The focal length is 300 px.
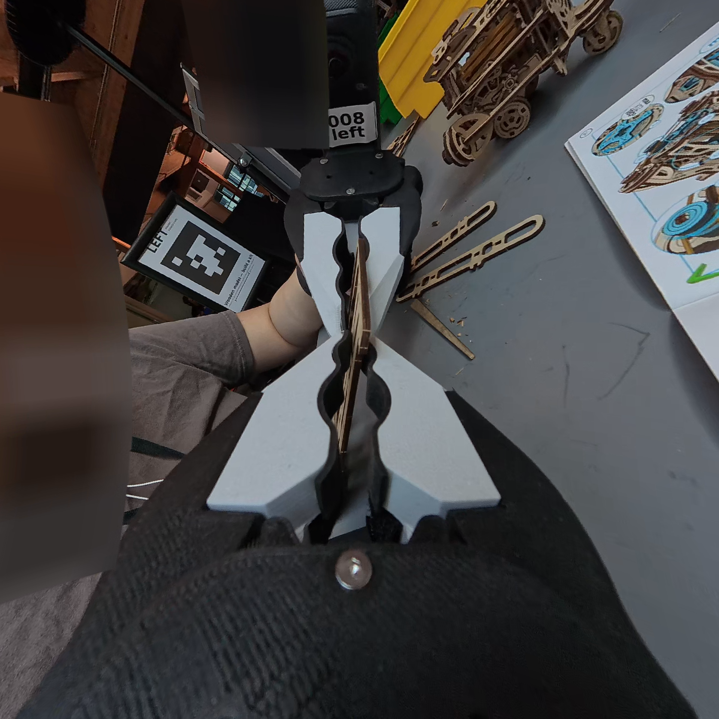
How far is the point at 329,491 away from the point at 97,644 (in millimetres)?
44

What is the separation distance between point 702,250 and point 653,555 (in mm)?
105

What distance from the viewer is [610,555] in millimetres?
97

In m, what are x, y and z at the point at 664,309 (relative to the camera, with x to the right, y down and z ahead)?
(0.117, -0.019, 0.115)

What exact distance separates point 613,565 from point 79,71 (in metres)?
5.650

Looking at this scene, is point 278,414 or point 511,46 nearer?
point 278,414

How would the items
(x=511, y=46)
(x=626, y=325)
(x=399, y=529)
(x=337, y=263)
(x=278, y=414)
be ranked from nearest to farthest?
(x=278, y=414)
(x=626, y=325)
(x=399, y=529)
(x=337, y=263)
(x=511, y=46)

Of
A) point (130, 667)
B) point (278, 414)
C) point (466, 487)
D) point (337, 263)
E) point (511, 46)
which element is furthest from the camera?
point (511, 46)

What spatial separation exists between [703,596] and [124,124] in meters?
6.257

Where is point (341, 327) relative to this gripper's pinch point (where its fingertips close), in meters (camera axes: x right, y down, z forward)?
(-0.008, -0.004, 0.009)

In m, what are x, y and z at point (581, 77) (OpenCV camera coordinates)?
(0.161, -0.205, 0.220)

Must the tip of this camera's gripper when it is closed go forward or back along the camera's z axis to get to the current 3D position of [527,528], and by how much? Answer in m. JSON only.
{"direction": "back", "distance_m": 0.094}

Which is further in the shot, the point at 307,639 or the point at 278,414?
the point at 278,414

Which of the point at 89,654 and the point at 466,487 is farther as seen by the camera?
the point at 466,487

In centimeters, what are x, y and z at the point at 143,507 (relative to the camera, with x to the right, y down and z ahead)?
(-4.6, 3.1, 6.4)

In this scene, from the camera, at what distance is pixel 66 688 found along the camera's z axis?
4.1cm

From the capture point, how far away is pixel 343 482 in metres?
0.224

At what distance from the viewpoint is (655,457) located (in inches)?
3.90

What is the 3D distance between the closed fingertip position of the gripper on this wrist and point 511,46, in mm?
229

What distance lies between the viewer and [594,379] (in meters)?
0.123

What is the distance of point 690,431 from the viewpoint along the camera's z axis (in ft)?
0.313

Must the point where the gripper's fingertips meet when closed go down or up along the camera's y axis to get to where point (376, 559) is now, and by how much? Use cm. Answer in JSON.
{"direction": "down", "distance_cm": 4.7}

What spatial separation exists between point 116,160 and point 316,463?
639.5cm

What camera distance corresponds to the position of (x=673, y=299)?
4.40 inches

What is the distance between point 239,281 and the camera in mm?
881

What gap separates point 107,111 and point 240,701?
243.76 inches

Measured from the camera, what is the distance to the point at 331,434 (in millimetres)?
80
